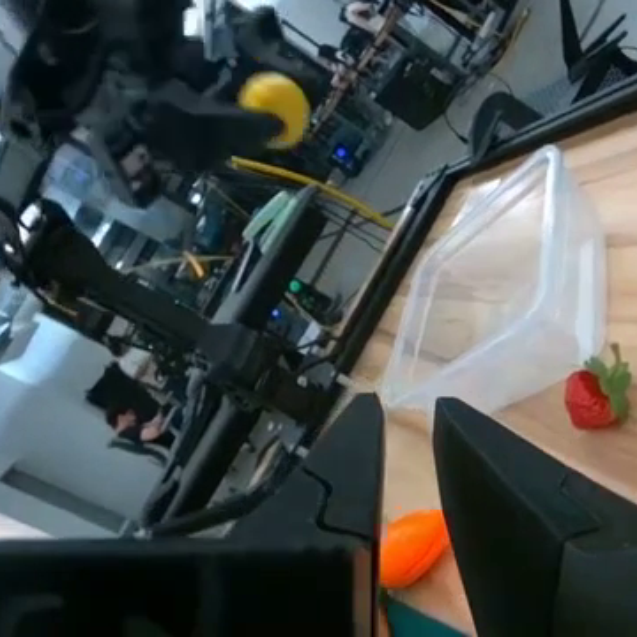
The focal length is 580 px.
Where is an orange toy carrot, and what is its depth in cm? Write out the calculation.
Position in the image: (413, 545)
Edge pixels: (414, 512), (414, 581)
Span in the image = 581 − 512 = 69 px
Real span ≈ 4.4 cm
Depth = focal length × real span / span in the image = 580 × 4.4 / 69 = 37.0 cm
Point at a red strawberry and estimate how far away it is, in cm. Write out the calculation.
Position in the image: (598, 383)
Edge pixels: (567, 407), (630, 376)
Span in the image = √((630 − 567)² + (407 − 376)²) = 70 px
Real span ≈ 3.7 cm
Depth = focal length × real span / span in the image = 580 × 3.7 / 70 = 30.7 cm
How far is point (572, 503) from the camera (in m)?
0.066
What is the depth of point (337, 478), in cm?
7.2
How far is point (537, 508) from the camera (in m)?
0.065
